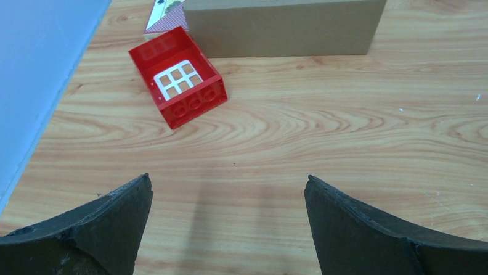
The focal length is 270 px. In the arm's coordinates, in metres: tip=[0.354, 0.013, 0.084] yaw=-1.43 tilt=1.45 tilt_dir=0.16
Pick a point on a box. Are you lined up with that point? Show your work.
Box: pixel (247, 28)
Going straight down, the gripper lands at: (245, 220)
Gap right in the picture: about 0.012 m
Gap up in the picture: about 0.175 m
Picture right, in the arm's axes = (cos(yaw), sin(yaw)) = (cos(-1.43), sin(-1.43)) = (0.140, -0.990)
Picture up, in the arm's axes = (-sin(yaw), cos(yaw)) = (0.990, 0.140)
Move = gap right * picture right + gap up * picture up = 0.012 * (0.140, -0.990) + 0.175 * (0.990, 0.140) = (0.175, 0.013) m
Target = tip + move = (0.354, 0.013) + (0.175, 0.013) = (0.529, 0.026) m
Distance to move = sqrt(0.175^2 + 0.013^2) = 0.175 m
Lined up (within 0.02 m)? 0.175 >= 0.02, so no
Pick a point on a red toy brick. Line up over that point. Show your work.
Red toy brick: pixel (182, 77)
Going straight down, the gripper lands at: (245, 220)
Gap right in the picture: about -0.064 m
Gap up in the picture: about 0.155 m
Picture right, in the arm's axes = (cos(yaw), sin(yaw)) = (cos(-1.43), sin(-1.43)) = (0.140, -0.990)
Picture up, in the arm's axes = (-sin(yaw), cos(yaw)) = (0.990, 0.140)
Move = gap right * picture right + gap up * picture up = -0.064 * (0.140, -0.990) + 0.155 * (0.990, 0.140) = (0.144, 0.085) m
Target = tip + move = (0.354, 0.013) + (0.144, 0.085) = (0.498, 0.098) m
Distance to move = sqrt(0.144^2 + 0.085^2) = 0.167 m
Lined up to begin with (within 0.02 m)? 0.167 >= 0.02, so no
